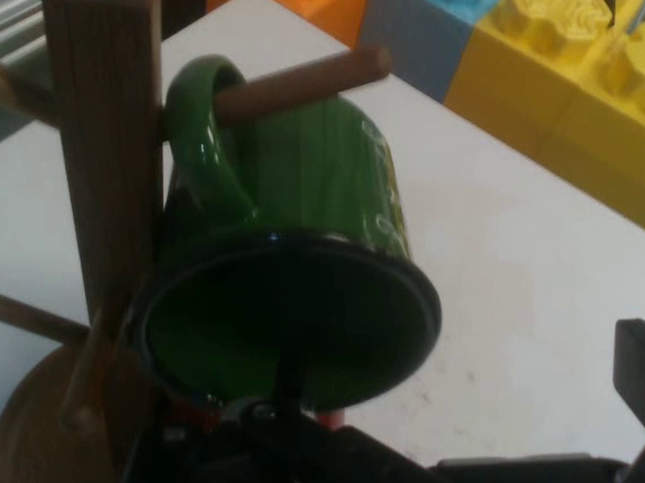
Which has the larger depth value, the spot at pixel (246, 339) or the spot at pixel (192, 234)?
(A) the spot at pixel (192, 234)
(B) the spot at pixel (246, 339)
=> (B) the spot at pixel (246, 339)
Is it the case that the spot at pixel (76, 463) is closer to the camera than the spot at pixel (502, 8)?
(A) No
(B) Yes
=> (B) Yes
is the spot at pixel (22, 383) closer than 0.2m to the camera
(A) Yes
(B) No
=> (B) No
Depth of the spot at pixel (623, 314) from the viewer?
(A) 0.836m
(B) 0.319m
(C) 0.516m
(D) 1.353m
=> (C) 0.516m
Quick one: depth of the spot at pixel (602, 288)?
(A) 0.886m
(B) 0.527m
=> (B) 0.527m
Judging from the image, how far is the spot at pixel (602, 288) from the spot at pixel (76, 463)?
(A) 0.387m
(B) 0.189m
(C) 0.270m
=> (A) 0.387m
